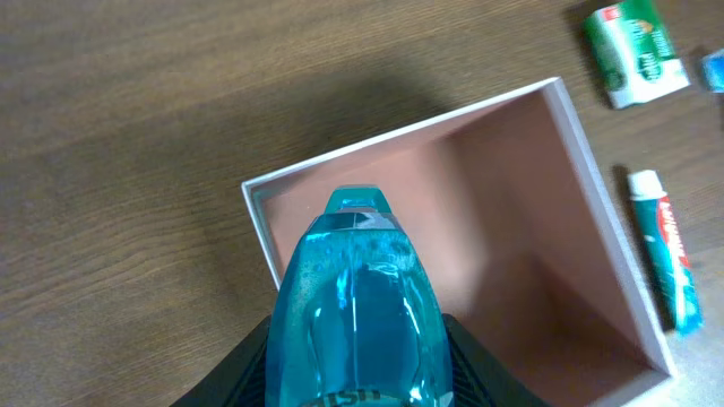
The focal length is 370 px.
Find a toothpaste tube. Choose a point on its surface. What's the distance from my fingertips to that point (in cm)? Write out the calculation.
Where the fingertips would meet: pixel (358, 334), depth: about 9.5 cm
Toothpaste tube: pixel (652, 205), depth: about 30.6 cm
Forward = object depth - fingertip depth = 30.6 - 9.5 = 21.1 cm
Right of the fingertips: about 24.5 cm
Down from the fingertips: about -3.3 cm
Distance = sqrt(forward^2 + right^2 + down^2) = sqrt(21.1^2 + 24.5^2 + (-3.3)^2) = 32.5 cm
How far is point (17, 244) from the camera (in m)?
0.250
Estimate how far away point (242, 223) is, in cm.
27.3
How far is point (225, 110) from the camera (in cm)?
27.8
